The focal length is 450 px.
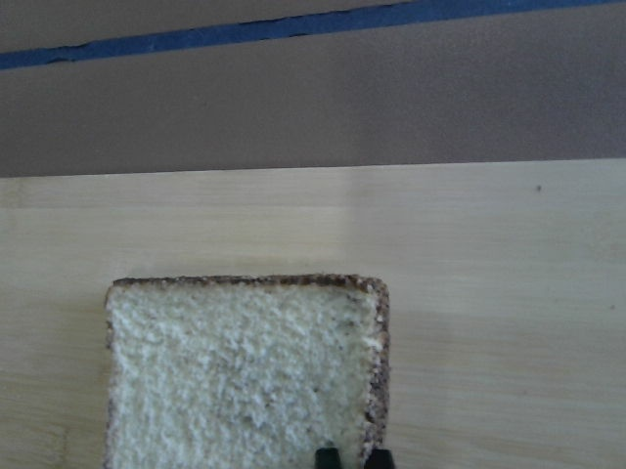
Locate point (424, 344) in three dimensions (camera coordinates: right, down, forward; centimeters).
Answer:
(3.9, 3.9, 15.8)

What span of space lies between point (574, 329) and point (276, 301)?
3.84 inches

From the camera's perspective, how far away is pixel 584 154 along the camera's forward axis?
0.165 metres

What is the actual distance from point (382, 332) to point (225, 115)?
0.404 feet

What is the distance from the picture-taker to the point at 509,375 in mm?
149

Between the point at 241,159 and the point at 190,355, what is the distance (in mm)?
90

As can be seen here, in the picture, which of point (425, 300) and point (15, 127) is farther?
point (15, 127)

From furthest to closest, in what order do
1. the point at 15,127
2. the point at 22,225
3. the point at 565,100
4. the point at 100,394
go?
the point at 15,127 > the point at 22,225 > the point at 100,394 > the point at 565,100

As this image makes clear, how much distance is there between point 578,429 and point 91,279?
0.195 m

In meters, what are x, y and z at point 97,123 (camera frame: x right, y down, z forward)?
(-0.109, -0.055, 0.228)

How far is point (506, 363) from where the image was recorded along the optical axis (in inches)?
5.92

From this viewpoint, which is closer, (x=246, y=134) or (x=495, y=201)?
(x=495, y=201)

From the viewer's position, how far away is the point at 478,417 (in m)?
0.150

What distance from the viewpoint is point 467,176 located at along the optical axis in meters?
0.165

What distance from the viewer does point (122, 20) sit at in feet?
0.768

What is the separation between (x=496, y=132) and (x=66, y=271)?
19.3 centimetres

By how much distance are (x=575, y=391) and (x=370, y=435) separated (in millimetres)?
67

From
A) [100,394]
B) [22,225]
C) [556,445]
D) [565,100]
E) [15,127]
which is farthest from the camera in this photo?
[15,127]

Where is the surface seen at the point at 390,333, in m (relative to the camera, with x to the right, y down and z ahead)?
(0.027, 0.036, 0.161)

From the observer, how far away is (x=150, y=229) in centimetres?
19.7

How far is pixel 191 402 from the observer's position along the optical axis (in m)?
0.148

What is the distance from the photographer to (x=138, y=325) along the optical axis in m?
0.153
